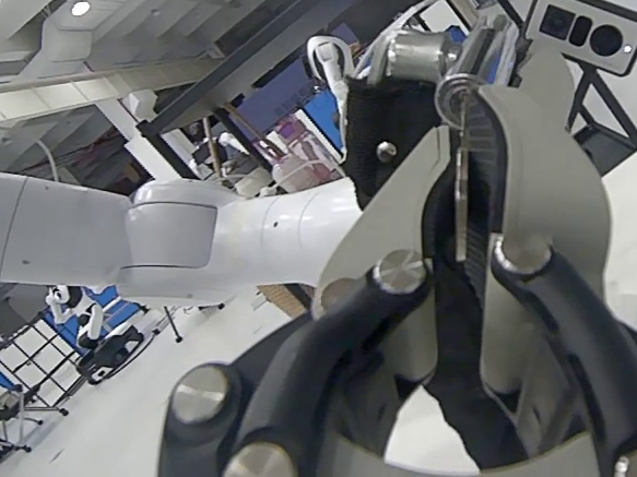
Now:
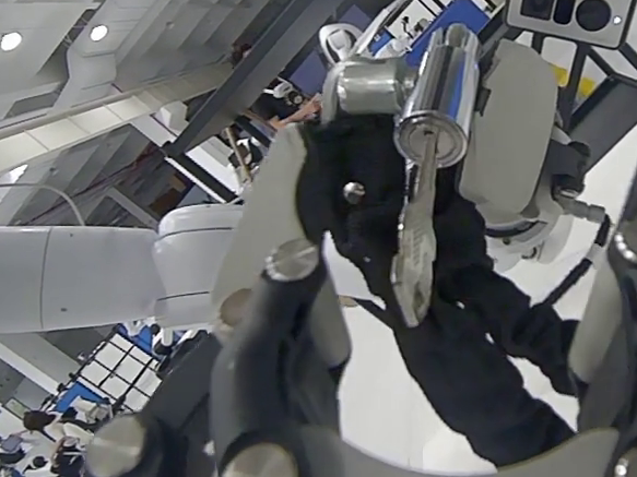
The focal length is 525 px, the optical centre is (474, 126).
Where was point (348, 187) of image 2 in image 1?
[381, 145]
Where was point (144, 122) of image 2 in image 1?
[110, 106]
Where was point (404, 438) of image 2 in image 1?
hidden
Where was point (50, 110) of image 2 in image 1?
[15, 78]
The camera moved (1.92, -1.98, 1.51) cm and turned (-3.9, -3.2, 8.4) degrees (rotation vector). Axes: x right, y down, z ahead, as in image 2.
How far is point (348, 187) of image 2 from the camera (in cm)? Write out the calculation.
In image 1: (381, 145)
Lens distortion: small
With the camera's turn undone = (381, 145) rotated by (3.9, 3.2, -8.4) degrees = (412, 120)
Disparity in y = 120 - 187 = -67 px
Pixels from centre = 120 - 126 = -6 px
Depth = (focal length * move down - pixels from centre * move ahead) / disparity = (525 * (-1.98) - (-6) * 1.51) / (-67) = (-1039.5 - (-9.06)) / (-67) = -1030.44 / (-67) = 15.4 cm
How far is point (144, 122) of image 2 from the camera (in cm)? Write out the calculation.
In image 1: (110, 106)
Lens distortion: small
With the camera's turn undone = (110, 106) rotated by (3.9, 3.2, -8.4) degrees = (150, 121)
Disparity in x = 150 - 144 = 6 px, too small to triangulate
Depth by eye ≈ 647.3 cm
